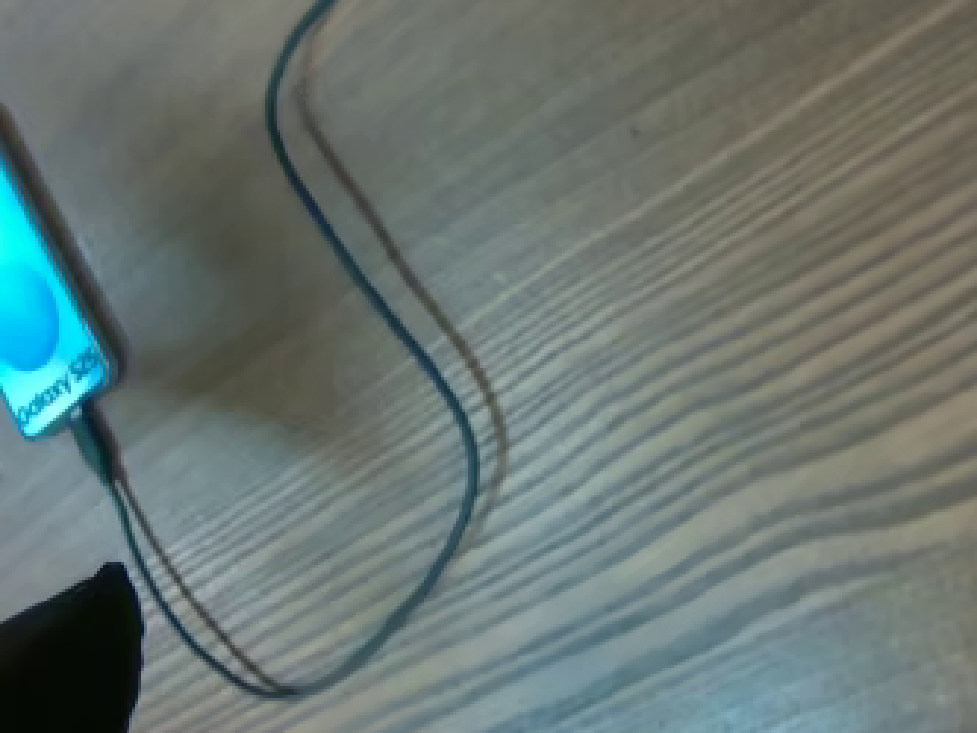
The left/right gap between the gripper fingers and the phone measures 256 millimetres left.
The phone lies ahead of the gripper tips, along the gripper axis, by 304 millimetres.
